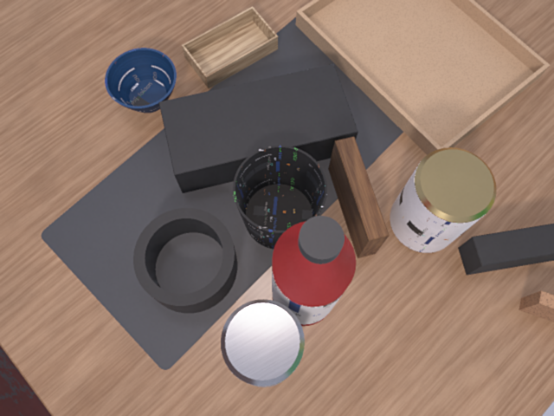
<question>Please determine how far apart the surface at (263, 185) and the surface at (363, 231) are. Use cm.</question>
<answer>13.1 cm.</answer>
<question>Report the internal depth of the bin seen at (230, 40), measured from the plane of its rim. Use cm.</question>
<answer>2.2 cm.</answer>
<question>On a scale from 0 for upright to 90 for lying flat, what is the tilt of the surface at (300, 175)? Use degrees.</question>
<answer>5 deg.</answer>
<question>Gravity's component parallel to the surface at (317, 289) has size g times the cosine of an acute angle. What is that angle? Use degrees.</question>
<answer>26 deg.</answer>
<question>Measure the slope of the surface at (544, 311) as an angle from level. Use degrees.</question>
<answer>90 deg.</answer>
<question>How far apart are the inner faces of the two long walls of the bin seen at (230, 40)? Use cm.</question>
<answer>5.1 cm.</answer>
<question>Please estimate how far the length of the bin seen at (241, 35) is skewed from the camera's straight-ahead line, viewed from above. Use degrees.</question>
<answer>53 deg.</answer>
